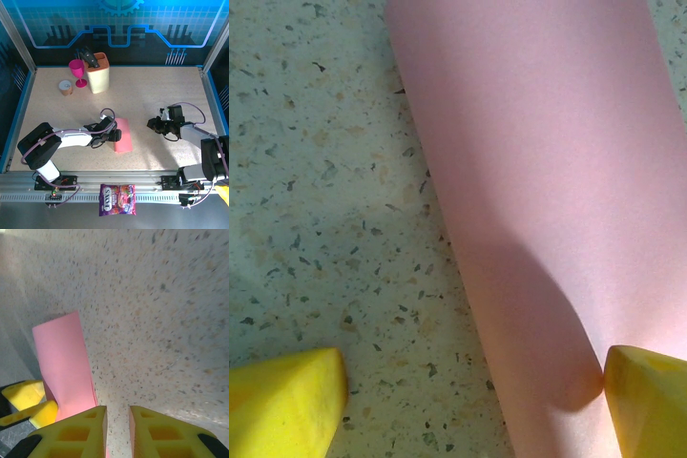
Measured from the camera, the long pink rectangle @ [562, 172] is 10.3 cm away.
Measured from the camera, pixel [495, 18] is 10.2 cm away.
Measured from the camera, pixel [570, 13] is 11.0 cm away.
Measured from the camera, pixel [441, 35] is 9.8 cm away.
